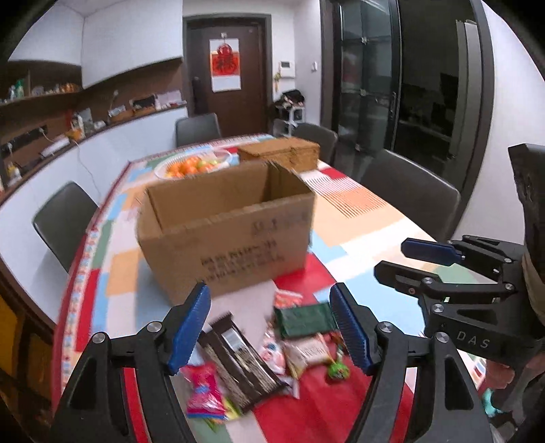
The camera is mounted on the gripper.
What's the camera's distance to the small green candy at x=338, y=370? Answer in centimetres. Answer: 20.0 centimetres
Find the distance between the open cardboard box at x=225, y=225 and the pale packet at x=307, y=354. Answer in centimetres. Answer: 17.9 centimetres
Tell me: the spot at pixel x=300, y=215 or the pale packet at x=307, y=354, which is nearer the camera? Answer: the pale packet at x=307, y=354
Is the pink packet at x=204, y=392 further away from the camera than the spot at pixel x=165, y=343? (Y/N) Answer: Y
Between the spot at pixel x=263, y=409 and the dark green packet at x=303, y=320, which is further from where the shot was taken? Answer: the dark green packet at x=303, y=320
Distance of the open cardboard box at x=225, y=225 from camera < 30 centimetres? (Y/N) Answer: Y
